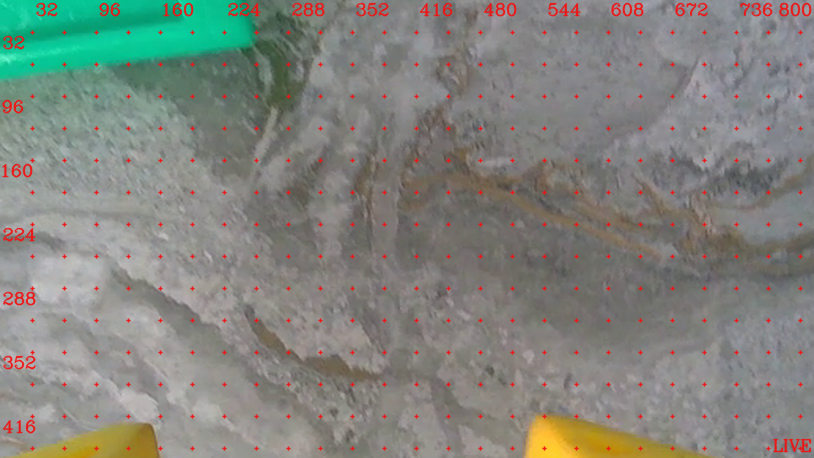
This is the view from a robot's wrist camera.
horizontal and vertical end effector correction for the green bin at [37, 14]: left 74 mm, up 53 mm
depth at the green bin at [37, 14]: 151 mm
